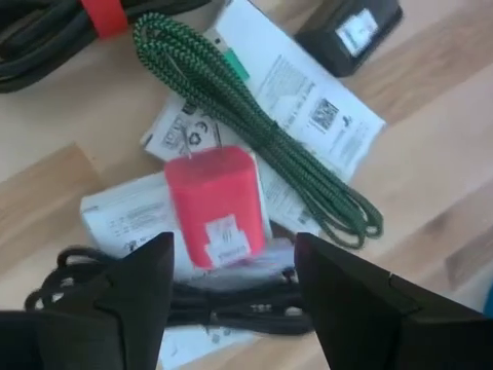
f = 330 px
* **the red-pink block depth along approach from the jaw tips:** 0.016 m
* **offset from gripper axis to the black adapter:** right 0.057 m, then up 0.070 m
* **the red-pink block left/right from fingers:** left 0.007 m
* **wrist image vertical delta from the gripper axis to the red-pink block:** up 0.006 m
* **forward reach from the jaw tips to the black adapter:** 0.075 m
